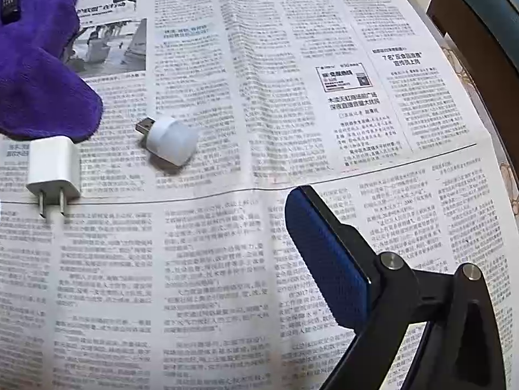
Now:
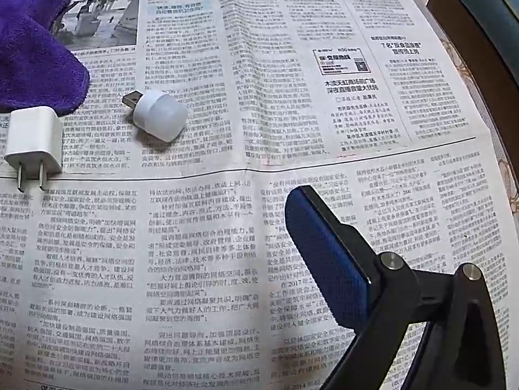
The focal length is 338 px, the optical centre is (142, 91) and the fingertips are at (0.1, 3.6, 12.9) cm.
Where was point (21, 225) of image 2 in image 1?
[44, 248]
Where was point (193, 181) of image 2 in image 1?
[204, 201]
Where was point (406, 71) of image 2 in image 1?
[407, 82]
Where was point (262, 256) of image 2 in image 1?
[271, 269]
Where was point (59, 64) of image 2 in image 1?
[73, 93]
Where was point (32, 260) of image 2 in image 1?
[56, 280]
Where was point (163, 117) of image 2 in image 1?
[175, 143]
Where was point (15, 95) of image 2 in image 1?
[31, 124]
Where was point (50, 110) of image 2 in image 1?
[67, 139]
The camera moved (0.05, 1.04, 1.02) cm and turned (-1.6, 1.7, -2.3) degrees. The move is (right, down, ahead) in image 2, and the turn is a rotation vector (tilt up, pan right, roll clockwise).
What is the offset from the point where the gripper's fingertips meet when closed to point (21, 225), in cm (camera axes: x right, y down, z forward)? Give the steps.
Same point in image 1: (44, 248)
Lens distortion: too large to triangulate
Estimated depth ≈ 16.3 cm
Right of the camera ≈ -6.5 cm
Down from the camera ≈ 7.2 cm
Offset = (right, down, depth) - fingertips = (-6.5, 7.2, 16.3) - (0.1, 3.6, 12.9) = (-6.6, 3.6, 3.4) cm
Between the fingers? no
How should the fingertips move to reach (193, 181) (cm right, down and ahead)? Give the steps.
Same point in image 1: (204, 201)
Lens distortion: too large to triangulate
Estimated depth ≈ 16.7 cm
Right of the camera ≈ 2.6 cm
Down from the camera ≈ 4.6 cm
Offset = (right, down, depth) - fingertips = (2.6, 4.6, 16.7) - (0.1, 3.6, 12.9) = (2.5, 1.0, 3.8) cm
Between the fingers? no
